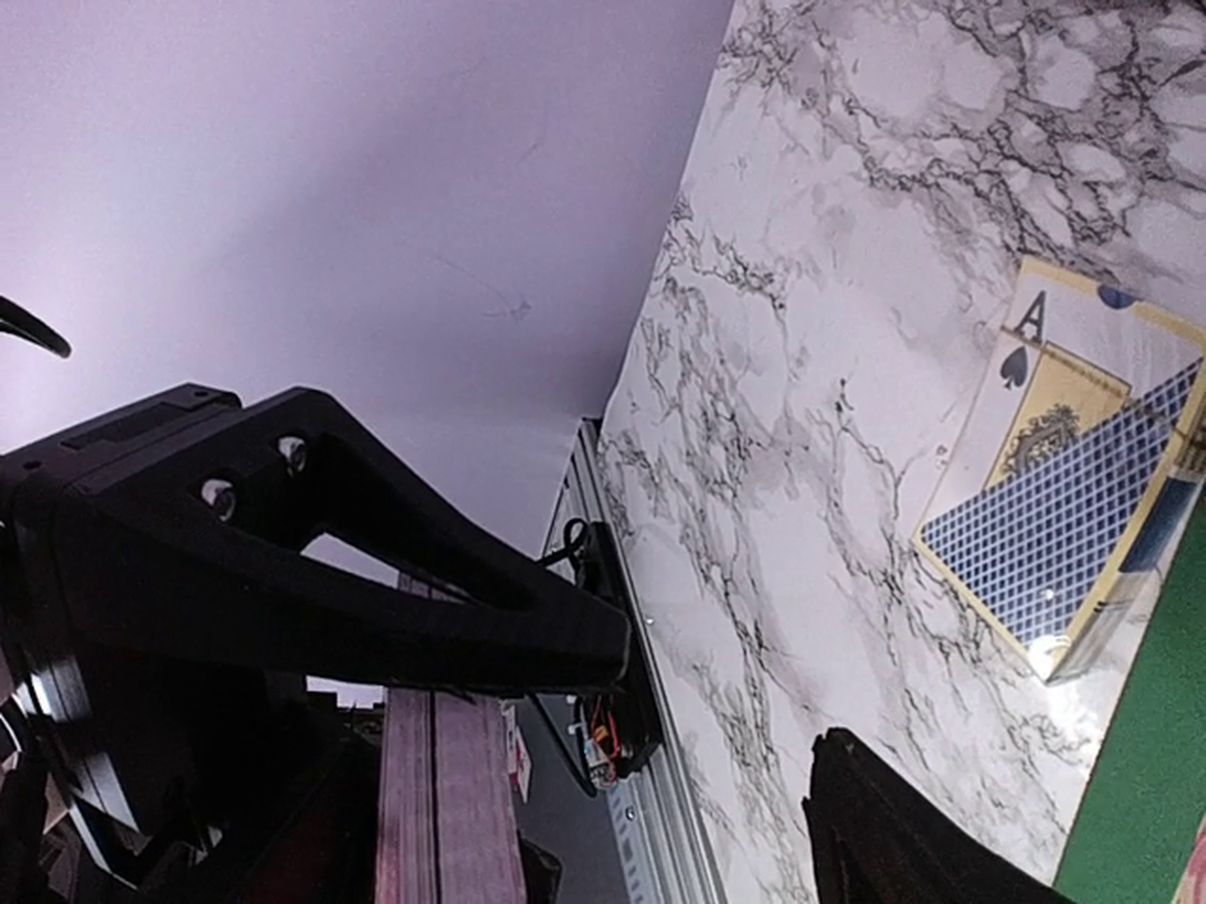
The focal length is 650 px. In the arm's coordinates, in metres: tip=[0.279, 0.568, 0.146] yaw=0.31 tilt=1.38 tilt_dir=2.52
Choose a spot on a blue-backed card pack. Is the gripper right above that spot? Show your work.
Blue-backed card pack: at (1056, 509)
Spot straight below the gripper: (594, 776)
Error right in the picture ≈ 0.020 m
Error up in the picture ≈ 0.047 m
Picture right, in the arm's axes = (cos(yaw), sin(yaw)) = (cos(0.31), sin(0.31)) = (0.952, 0.305)
Picture up, in the arm's axes = (-sin(yaw), cos(yaw)) = (-0.305, 0.952)
Move = error right × picture right + error up × picture up = 0.020 × (0.952, 0.305) + 0.047 × (-0.305, 0.952) = (0.005, 0.051) m
New position = tip + move = (0.279, 0.568) + (0.005, 0.051) = (0.284, 0.619) m
Distance to move = √(0.005² + 0.051²) = 0.051 m
Lined up (within 0.02 m)? 0.051 ≥ 0.02, so no
